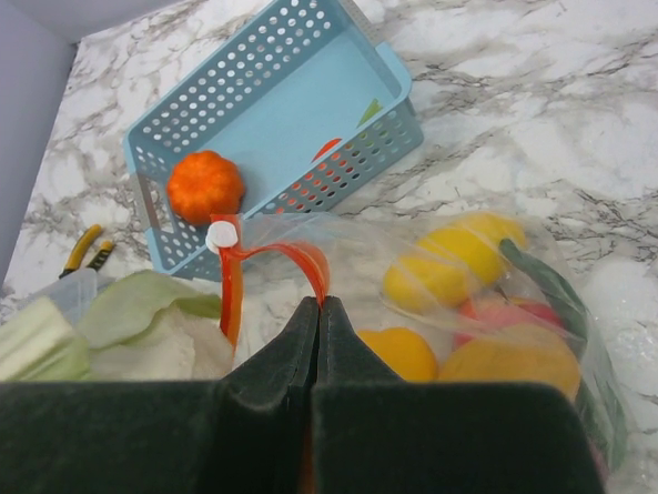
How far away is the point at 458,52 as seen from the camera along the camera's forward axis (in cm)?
43.5

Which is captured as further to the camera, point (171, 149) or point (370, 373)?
point (171, 149)

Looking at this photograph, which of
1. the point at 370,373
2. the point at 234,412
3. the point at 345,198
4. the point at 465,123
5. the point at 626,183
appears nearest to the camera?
the point at 234,412

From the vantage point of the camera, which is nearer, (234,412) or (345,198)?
(234,412)

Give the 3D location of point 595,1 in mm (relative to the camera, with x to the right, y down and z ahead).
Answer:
(241, -222, 384)

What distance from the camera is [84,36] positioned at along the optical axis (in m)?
0.820

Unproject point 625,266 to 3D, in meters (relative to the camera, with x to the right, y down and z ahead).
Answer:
(0.223, 0.015, 0.318)

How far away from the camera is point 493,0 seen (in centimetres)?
43.3

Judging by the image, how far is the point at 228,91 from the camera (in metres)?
0.509

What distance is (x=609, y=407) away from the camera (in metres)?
0.293

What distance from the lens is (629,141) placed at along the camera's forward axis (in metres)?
0.339

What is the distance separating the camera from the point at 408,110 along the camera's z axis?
1.211 ft

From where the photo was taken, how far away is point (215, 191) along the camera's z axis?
46.6 centimetres

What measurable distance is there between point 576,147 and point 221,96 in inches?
14.93

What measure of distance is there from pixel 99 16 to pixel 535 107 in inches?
29.68

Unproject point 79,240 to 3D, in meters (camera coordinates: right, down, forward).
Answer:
(-0.350, -0.009, 0.615)

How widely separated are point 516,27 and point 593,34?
69mm

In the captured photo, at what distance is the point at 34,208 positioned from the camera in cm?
72.1

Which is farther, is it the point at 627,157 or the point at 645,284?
the point at 627,157

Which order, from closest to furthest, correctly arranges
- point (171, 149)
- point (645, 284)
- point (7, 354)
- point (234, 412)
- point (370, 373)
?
1. point (234, 412)
2. point (370, 373)
3. point (7, 354)
4. point (645, 284)
5. point (171, 149)

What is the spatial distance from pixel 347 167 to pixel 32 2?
0.728 meters

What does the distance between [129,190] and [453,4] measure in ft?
1.563

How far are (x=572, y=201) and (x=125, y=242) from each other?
1.741 ft
